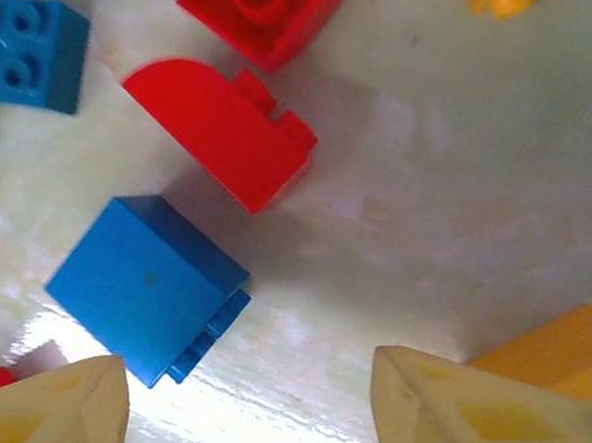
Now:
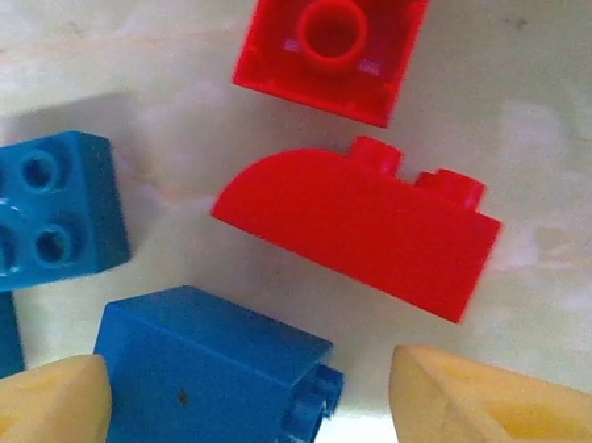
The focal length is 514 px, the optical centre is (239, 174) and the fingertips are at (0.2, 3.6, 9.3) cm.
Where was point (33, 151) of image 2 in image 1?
[26, 5]
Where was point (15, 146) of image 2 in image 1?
out of view
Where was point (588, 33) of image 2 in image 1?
[461, 63]
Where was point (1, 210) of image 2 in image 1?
out of view
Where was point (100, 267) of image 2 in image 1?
[47, 105]
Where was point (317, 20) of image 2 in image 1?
out of view
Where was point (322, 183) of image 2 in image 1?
[203, 90]
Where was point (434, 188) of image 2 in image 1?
[281, 125]
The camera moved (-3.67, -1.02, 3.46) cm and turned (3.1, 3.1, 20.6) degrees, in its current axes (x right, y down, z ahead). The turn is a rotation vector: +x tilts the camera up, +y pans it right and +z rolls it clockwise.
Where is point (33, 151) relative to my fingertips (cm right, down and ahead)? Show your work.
Match in image 1: (26, 5)
Lens distortion: small
Corrected for the turn = (26, 5) rotated by (-3.1, -3.1, -20.6) degrees = (-46, 122)
Shift in x = -46 - 33 = -79 px
Pixels from centre = -46 - 239 = -285 px
Depth = (focal length * move right - pixels from centre * move ahead) / shift = (514 * (-3.67) - (-285) * 3.46) / (-79) = (-1886.38 - (-986.1)) / (-79) = -900.28 / (-79) = 11.4 cm
Right of the camera = (x - centre x) * depth / focal length = (33 - 239) * 11.4 / 514 = -4.6 cm
Down from the camera = (y - centre y) * depth / focal length = (151 - 174) * 11.4 / 514 = -0.5 cm
Offset = (right, down, depth) - fingertips = (-4.6, -0.5, 11.4) - (0.2, 3.6, 9.3) = (-4.8, -4.1, 2.1) cm
Between the fingers? no
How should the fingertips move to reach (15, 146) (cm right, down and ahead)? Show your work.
Match in image 1: out of view, so can't triangulate
Estimated depth ~ 11.3 cm
Right of the camera = (x - centre x) * depth / focal length = (15 - 239) * 11.3 / 514 = -4.9 cm
Down from the camera = (y - centre y) * depth / focal length = (146 - 174) * 11.3 / 514 = -0.6 cm
Offset = (right, down, depth) - fingertips = (-4.9, -0.6, 11.3) - (0.2, 3.6, 9.3) = (-5.1, -4.2, 2.0) cm
Between the fingers? no
